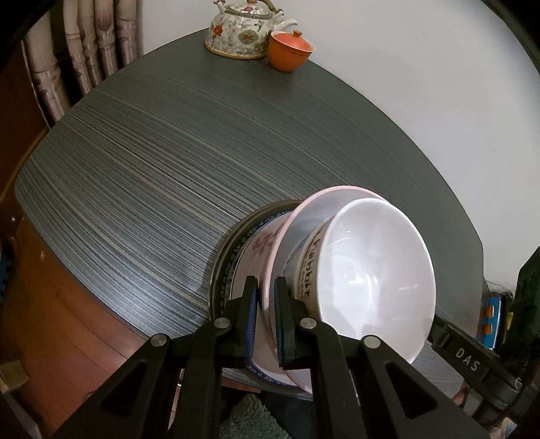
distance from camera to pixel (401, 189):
351 millimetres
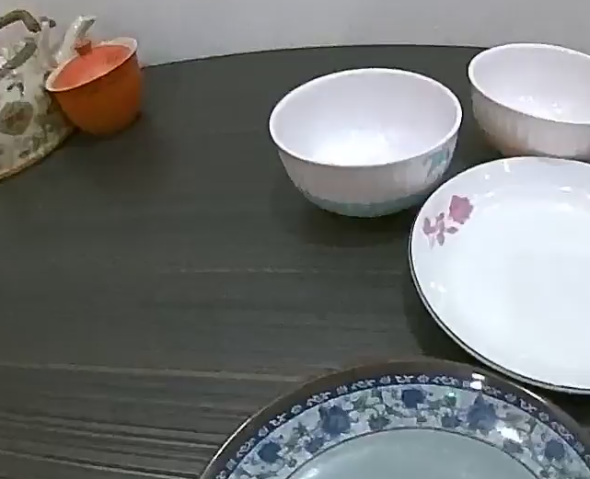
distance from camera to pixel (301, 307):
322 millimetres
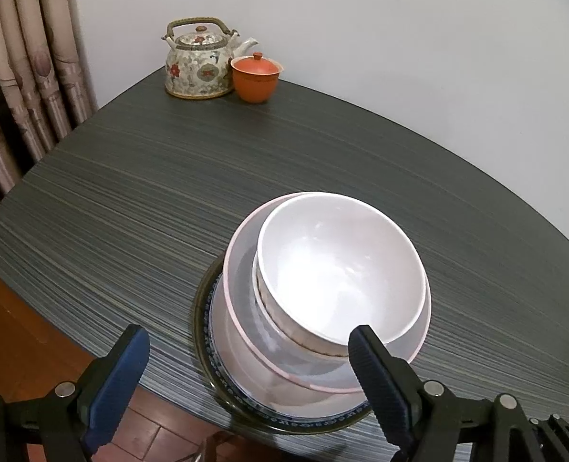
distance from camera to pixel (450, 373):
281 millimetres
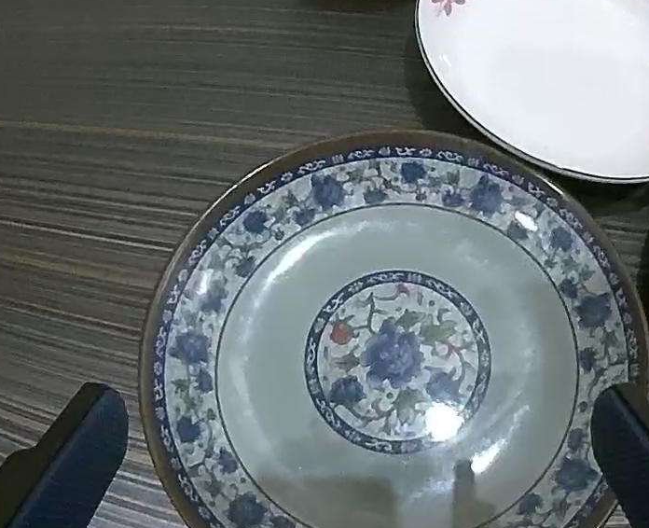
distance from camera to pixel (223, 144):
277 millimetres
